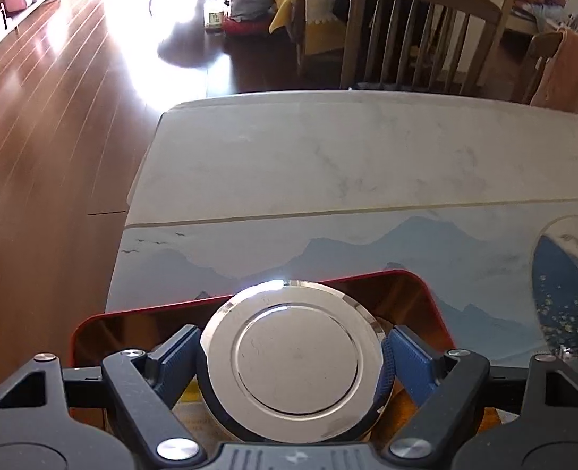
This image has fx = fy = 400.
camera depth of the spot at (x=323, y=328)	14.6 centimetres
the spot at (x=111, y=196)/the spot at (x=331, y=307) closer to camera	the spot at (x=331, y=307)
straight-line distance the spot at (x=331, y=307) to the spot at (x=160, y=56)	234.5 centimetres
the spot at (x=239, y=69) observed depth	201.1 centimetres
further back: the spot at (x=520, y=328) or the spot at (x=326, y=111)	the spot at (x=326, y=111)
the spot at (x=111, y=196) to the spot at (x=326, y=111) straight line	115.4 centimetres
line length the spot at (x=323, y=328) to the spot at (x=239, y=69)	210.0 centimetres
